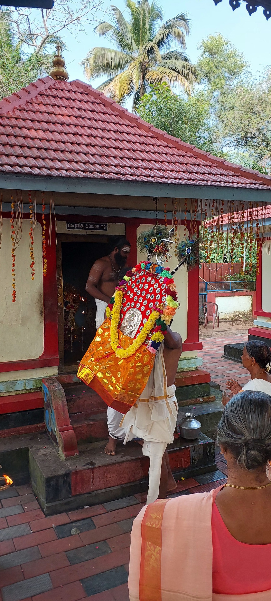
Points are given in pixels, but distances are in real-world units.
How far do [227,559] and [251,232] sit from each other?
192 inches

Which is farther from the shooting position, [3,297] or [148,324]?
[3,297]

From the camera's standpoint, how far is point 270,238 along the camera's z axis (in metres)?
9.55

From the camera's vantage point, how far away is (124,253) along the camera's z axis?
5186 mm

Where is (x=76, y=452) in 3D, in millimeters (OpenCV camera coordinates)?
(-602, 1564, 4320)

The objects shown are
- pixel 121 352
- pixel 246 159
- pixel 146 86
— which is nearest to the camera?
pixel 121 352

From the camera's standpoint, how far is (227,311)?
1624cm

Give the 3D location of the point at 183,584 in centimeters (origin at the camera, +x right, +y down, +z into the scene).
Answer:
(17, 97, 145)

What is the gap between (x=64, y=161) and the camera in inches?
175

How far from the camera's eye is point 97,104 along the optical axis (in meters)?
6.19

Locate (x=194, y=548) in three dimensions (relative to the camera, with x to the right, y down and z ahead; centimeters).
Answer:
(20, 84, 143)

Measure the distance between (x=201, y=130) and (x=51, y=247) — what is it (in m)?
19.9

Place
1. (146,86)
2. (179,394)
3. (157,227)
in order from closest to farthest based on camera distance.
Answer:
(157,227) < (179,394) < (146,86)

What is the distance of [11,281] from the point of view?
5.06 m

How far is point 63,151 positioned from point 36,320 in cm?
204

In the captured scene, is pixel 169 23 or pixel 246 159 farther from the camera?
pixel 169 23

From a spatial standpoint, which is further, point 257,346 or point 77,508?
point 77,508

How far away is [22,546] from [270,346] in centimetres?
725

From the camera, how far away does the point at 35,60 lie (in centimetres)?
1742

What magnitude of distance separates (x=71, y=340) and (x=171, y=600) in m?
5.62

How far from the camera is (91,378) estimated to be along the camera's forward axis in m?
3.93

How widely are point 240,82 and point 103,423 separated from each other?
2795 cm

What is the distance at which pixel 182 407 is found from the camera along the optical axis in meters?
5.72
